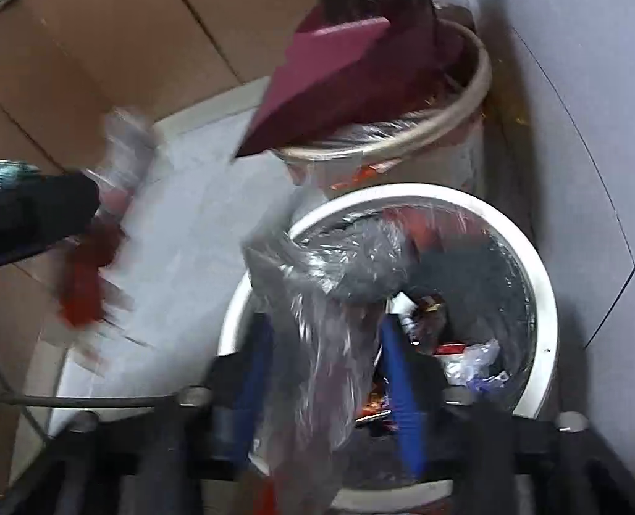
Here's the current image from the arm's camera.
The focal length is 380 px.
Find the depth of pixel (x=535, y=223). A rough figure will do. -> 44cm
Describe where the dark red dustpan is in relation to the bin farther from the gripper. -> The dustpan is resting on top of the farther bin.
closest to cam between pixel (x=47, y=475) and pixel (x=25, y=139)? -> pixel (x=47, y=475)
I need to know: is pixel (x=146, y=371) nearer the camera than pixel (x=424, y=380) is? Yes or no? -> no
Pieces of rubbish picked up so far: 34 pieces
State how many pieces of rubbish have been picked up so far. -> 34 pieces
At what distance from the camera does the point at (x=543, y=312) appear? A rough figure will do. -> 20cm
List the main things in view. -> two bins, dustpan, plastic wrapping, rubbish
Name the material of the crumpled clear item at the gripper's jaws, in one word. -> plastic
